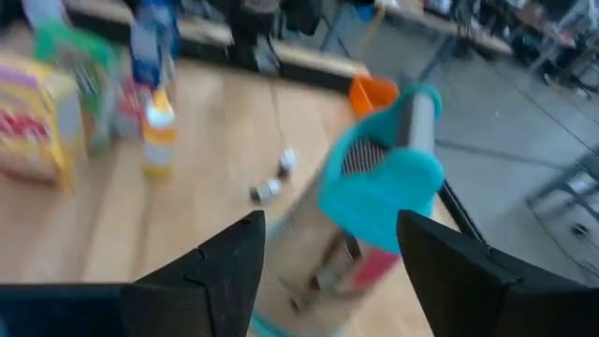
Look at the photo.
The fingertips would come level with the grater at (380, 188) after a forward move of 65 millimeters.
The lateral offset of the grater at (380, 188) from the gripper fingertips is 34 millimeters to the right.
